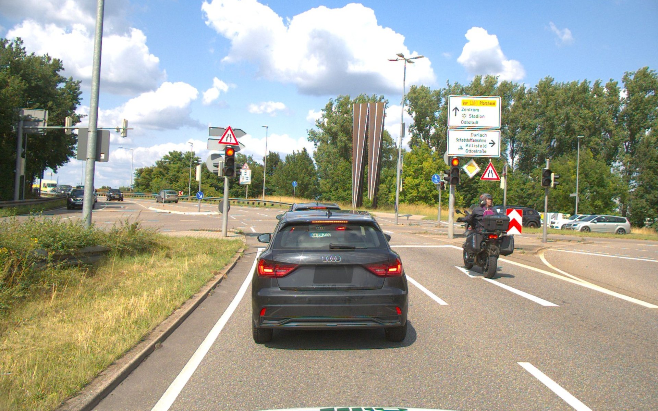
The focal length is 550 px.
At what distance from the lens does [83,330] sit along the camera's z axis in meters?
5.62

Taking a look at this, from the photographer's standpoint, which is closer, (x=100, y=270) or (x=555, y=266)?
(x=100, y=270)

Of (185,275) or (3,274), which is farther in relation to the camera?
(185,275)

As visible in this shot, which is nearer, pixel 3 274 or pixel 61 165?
pixel 3 274

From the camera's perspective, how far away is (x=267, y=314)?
566cm

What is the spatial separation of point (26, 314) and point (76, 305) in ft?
3.07

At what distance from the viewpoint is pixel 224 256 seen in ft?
45.8

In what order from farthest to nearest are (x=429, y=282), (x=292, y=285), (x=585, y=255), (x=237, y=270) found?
(x=585, y=255), (x=237, y=270), (x=429, y=282), (x=292, y=285)

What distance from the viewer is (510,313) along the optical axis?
7.80 meters

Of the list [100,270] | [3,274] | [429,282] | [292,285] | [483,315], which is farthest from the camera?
[429,282]

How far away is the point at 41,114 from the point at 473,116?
29494mm

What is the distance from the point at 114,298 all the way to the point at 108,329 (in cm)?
175

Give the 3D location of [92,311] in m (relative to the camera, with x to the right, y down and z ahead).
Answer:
(-2.92, 1.26, 6.68)

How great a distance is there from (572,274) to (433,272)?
10.1 feet

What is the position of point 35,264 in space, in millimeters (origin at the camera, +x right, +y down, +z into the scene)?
(-3486, 693, 6461)

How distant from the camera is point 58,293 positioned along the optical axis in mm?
6946

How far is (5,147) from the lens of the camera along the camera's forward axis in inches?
1575

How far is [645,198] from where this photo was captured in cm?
7878

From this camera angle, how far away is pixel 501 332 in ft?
21.9

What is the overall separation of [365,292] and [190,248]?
10618mm

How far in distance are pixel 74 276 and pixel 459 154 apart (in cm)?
1811

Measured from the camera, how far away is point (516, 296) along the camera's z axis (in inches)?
364

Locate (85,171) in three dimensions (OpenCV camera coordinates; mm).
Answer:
(-4818, -568, 10733)
